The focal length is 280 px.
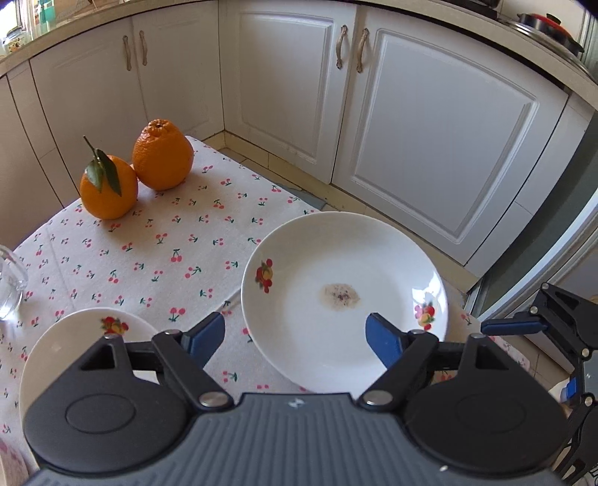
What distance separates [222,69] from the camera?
100.1cm

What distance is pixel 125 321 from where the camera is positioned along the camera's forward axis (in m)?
0.196

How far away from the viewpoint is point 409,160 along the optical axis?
0.764m

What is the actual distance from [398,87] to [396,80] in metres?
0.021

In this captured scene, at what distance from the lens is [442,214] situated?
80.0 cm

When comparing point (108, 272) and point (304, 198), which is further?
point (304, 198)

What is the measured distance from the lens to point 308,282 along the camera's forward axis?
0.879 ft

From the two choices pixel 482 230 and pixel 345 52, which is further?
pixel 482 230

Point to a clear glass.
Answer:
(9, 280)

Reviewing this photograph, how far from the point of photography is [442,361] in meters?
0.082

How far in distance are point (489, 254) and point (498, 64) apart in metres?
0.585

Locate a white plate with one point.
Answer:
[344,299]

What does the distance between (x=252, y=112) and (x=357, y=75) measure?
1.780ft

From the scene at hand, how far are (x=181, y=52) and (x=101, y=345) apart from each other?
115.8 centimetres

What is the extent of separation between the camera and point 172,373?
0.070 m

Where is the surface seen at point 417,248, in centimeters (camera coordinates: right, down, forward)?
(11.8, -0.3, 25.5)

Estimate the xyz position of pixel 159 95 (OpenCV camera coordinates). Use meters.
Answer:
(-0.541, -0.613, 0.877)

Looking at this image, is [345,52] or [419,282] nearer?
[419,282]

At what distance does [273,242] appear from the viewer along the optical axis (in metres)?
0.251
